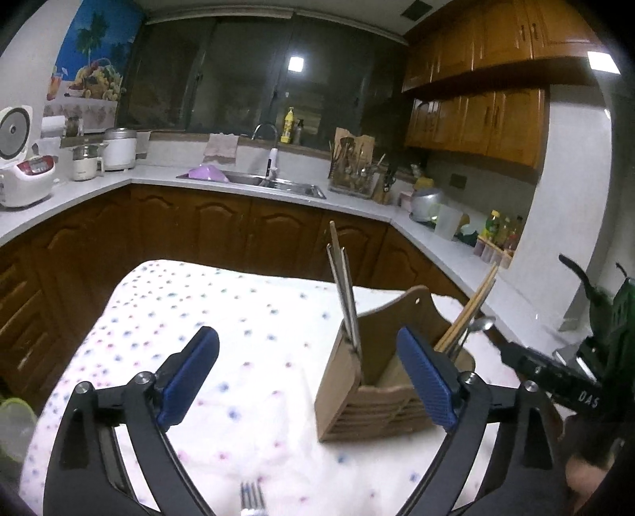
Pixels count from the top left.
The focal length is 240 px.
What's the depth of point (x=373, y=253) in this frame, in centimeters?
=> 129.8 cm
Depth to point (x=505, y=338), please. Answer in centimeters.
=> 42.6 cm
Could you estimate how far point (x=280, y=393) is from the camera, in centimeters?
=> 27.9 cm
